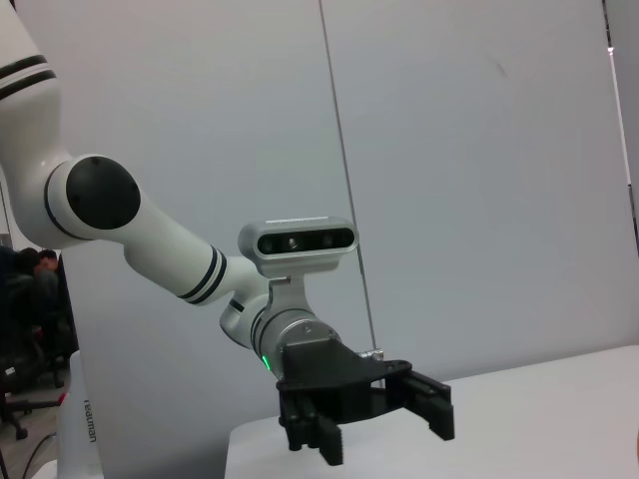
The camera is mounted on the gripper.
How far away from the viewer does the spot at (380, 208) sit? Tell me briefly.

Approximately 865mm.

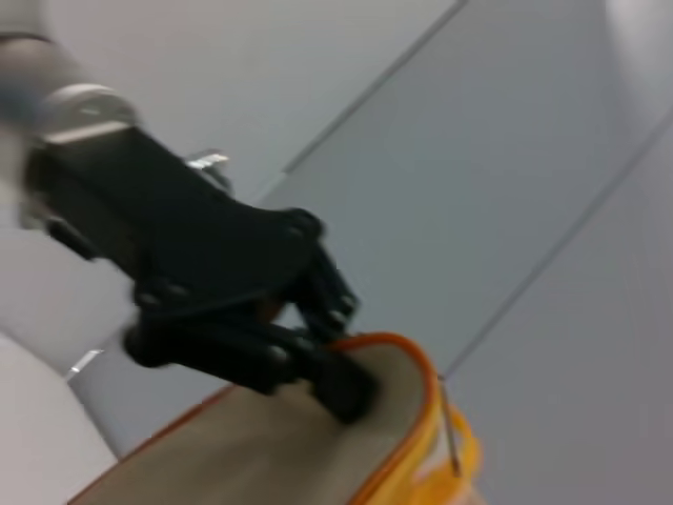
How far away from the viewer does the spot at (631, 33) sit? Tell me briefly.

Approximately 795mm.

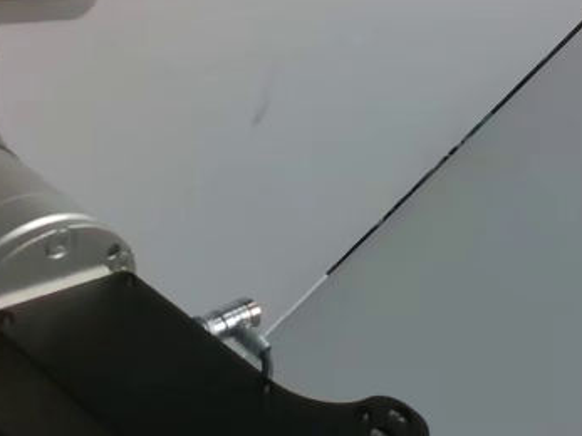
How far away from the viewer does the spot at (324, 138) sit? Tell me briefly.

Approximately 866mm.

